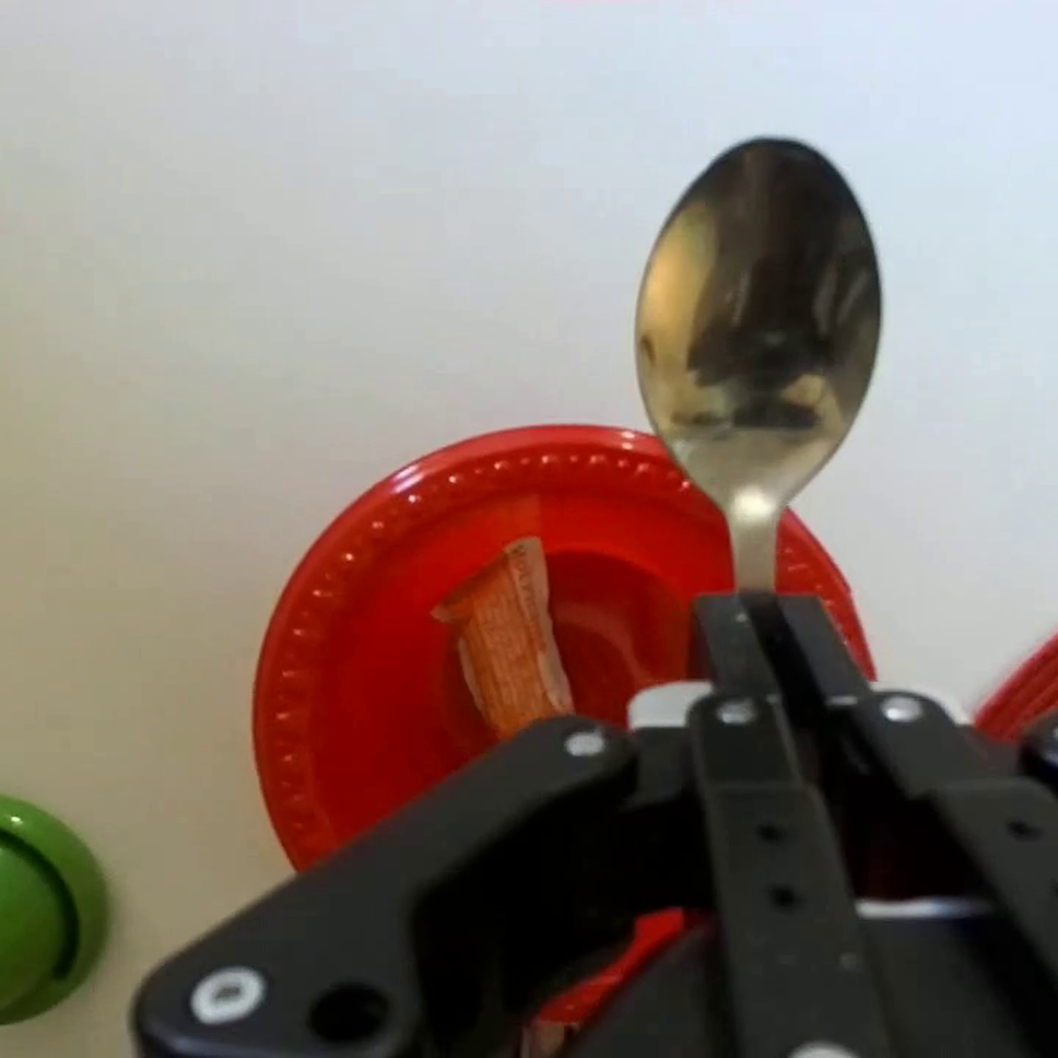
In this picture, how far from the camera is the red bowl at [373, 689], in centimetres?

It's about 27.0 cm away.

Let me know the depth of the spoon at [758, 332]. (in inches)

I'd estimate 6.5 in.

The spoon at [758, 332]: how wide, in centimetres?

I'd put it at 3.8 cm.

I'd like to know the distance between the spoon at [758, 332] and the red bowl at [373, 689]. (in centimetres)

About 14.8 cm.

